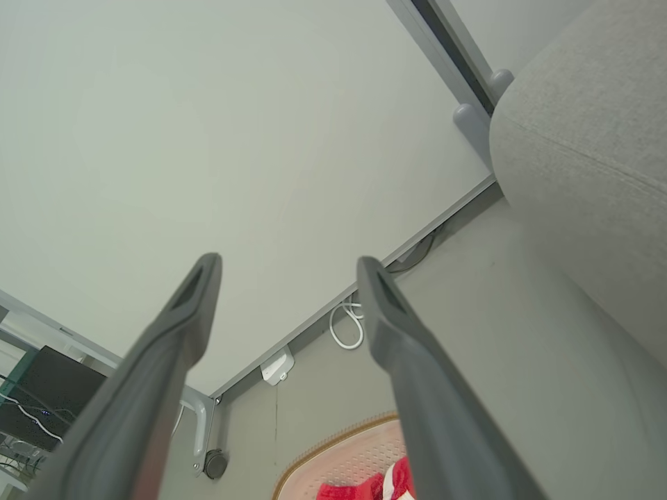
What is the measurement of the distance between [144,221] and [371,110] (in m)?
0.490

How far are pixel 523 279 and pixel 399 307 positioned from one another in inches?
24.74

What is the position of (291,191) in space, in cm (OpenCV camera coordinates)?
(-8.5, -11.6, 66.7)

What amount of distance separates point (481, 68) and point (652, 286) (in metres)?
0.516

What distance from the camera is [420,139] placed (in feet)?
2.172

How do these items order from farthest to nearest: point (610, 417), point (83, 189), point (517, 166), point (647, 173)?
point (83, 189) > point (610, 417) > point (517, 166) > point (647, 173)

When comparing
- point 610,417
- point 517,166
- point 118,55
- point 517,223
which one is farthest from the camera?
point 517,223

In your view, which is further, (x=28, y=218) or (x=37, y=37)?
(x=28, y=218)

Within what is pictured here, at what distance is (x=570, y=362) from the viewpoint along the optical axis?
1.653 ft

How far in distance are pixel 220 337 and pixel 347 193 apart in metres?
0.477

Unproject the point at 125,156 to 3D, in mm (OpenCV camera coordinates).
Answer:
(-381, -172, 576)

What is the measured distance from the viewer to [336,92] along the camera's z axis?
591mm

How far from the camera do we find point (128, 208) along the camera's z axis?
626 mm

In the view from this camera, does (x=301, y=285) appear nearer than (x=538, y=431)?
No

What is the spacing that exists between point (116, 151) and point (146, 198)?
0.100 m

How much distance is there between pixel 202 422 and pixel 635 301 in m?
0.941

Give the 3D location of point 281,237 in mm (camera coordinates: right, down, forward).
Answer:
(-112, -27, 715)

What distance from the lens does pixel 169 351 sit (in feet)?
0.229

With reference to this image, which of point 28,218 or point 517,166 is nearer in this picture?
point 517,166

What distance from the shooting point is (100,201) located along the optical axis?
1.998ft

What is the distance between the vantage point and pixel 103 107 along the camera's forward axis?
20.92 inches

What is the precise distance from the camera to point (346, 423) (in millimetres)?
679

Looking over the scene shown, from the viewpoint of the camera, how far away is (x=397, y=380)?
0.079 metres
